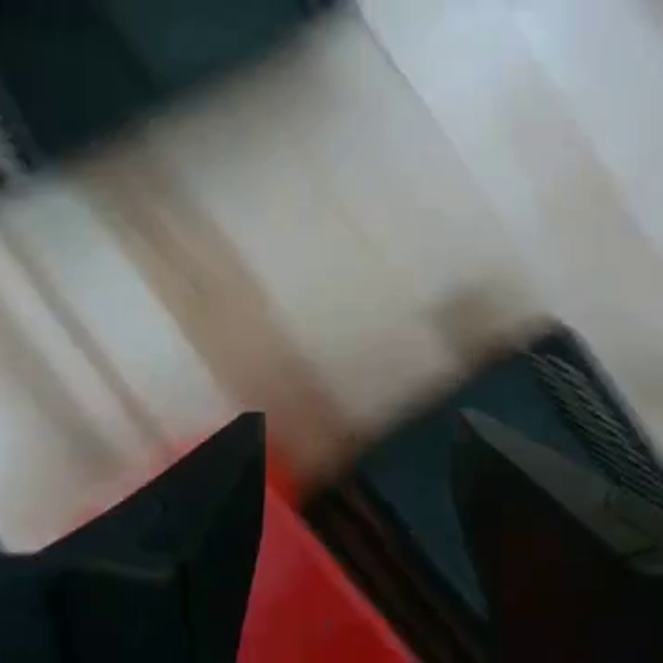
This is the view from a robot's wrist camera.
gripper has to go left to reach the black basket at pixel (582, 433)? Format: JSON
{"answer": false}

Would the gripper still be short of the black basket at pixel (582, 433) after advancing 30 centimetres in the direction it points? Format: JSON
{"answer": false}

